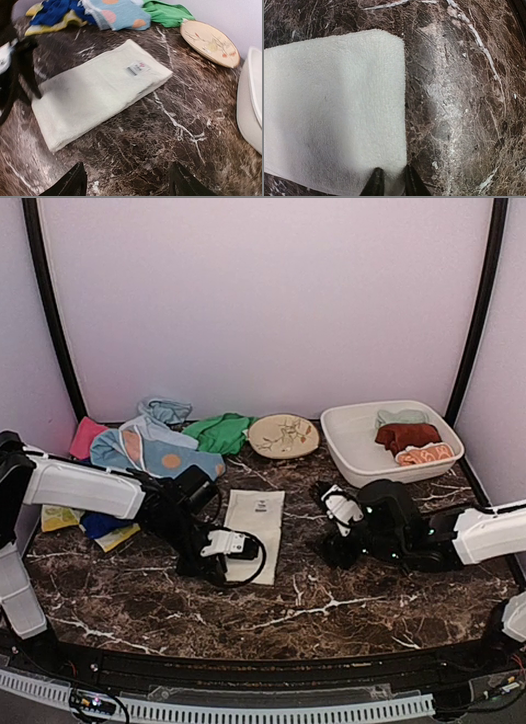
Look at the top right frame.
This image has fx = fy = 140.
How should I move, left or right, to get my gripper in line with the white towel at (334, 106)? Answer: left
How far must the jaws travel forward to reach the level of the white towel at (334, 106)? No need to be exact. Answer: approx. 19 millimetres
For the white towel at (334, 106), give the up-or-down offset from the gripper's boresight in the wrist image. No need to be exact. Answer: 44 millimetres up
